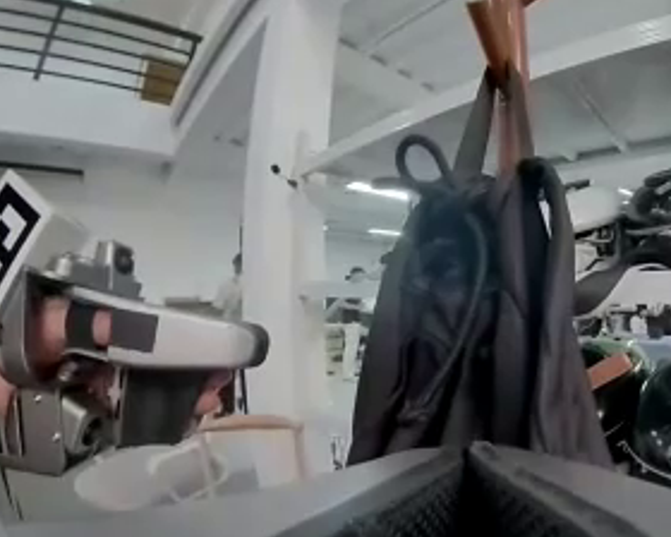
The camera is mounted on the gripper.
[request] From where this photo was taken, how far away is the spot at x=432, y=56?
[reply] Roughly 6.9 ft
[request] what's the real distance the spot at x=413, y=73 to the spot at x=607, y=243
[reply] Roughly 7.2 ft
[request] I'd like the distance from the camera to the spot at x=607, y=243.
[reply] Roughly 2.0 ft
